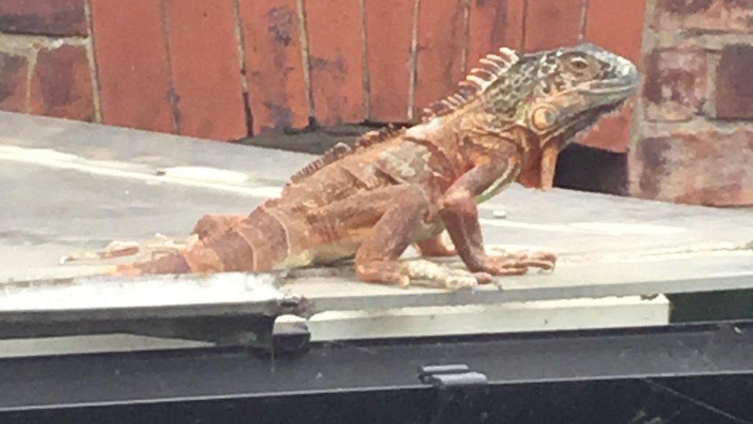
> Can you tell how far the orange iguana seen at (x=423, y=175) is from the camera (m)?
1.45 m
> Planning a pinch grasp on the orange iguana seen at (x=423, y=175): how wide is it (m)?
0.14 m
